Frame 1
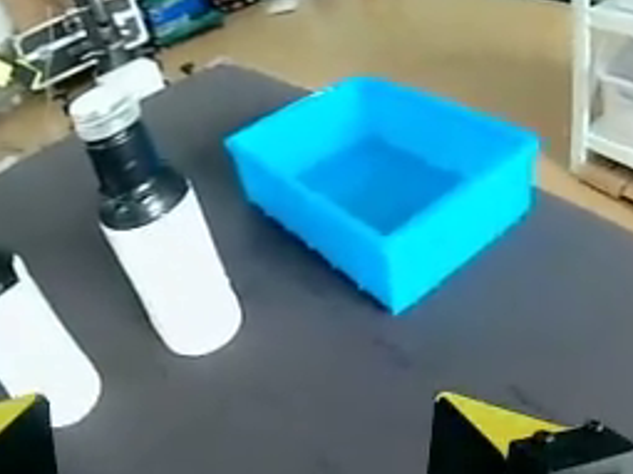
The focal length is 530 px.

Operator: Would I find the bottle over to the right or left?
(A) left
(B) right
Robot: (A) left
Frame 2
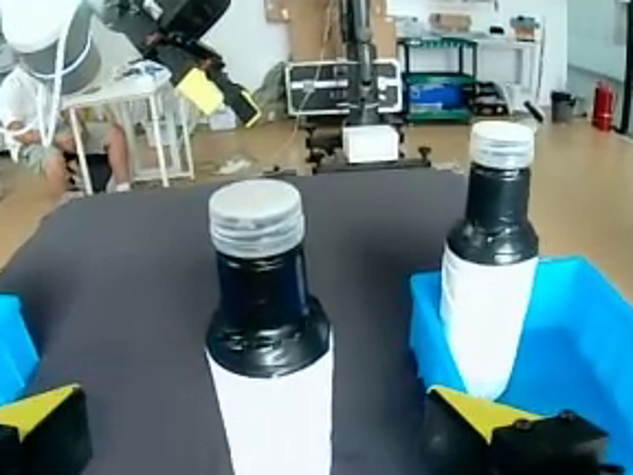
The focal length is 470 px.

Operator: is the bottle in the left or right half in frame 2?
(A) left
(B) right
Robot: (B) right
